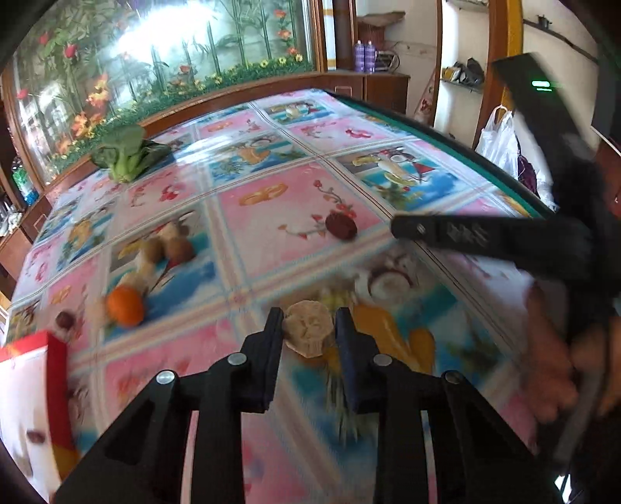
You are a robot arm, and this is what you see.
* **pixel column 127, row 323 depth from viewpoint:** 133 mm
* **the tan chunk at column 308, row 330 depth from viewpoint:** 105 mm
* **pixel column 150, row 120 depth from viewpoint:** 830 mm
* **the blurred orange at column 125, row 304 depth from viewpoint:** 130 mm
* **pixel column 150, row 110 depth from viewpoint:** 840 mm
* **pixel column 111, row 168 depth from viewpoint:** 281 mm
